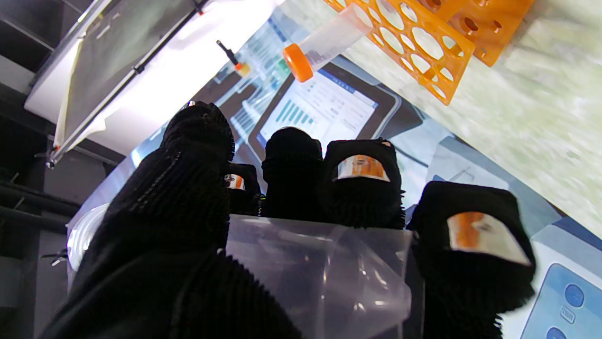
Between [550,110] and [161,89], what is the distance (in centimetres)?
151.1

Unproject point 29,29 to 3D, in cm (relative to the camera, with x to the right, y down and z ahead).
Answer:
(-331.5, -170.8, 335.4)

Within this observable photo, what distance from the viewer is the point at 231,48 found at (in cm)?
108.5

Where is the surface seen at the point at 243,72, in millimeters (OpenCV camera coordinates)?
(-207, -347, 1026)

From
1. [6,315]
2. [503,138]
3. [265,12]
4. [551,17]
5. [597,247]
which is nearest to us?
[551,17]

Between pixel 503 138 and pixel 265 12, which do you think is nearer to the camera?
pixel 503 138

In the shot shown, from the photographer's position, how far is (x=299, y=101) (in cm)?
88.7

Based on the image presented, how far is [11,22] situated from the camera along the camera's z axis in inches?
125.59

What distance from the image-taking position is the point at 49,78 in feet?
9.977

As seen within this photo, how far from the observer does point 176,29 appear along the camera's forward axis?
1.288 m

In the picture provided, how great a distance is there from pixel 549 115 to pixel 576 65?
7.3 cm

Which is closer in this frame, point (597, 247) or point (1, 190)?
point (597, 247)

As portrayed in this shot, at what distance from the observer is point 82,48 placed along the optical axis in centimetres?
207.9

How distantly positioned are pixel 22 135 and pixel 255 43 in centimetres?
386.4

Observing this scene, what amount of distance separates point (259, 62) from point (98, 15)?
241.6 centimetres

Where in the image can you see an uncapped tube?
(324, 290)

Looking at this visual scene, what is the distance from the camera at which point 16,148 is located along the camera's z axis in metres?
3.330

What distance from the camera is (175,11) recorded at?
141.4 cm
